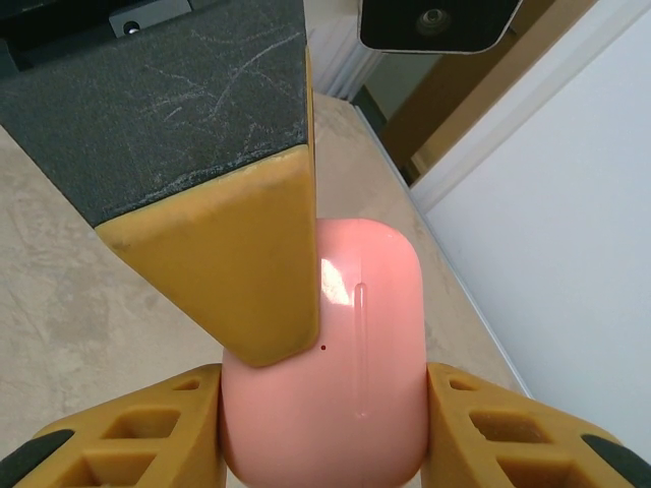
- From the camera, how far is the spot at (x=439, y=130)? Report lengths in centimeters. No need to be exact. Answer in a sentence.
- The camera sees the spot at (x=439, y=130) at a depth of 77cm.
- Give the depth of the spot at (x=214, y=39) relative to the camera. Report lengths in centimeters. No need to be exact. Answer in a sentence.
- From the viewpoint of this photo, the spot at (x=214, y=39) is 7cm away.
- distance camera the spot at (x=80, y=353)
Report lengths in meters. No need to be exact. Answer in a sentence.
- The range from the camera to the spot at (x=80, y=353) is 0.29m.
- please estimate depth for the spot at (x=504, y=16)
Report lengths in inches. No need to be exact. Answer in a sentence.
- The distance from the camera to the spot at (x=504, y=16) is 4in.
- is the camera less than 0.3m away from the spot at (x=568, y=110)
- no
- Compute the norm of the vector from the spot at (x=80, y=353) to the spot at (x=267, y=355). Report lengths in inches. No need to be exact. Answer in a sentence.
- Taking depth into account, the spot at (x=80, y=353) and the spot at (x=267, y=355) are 11in apart.
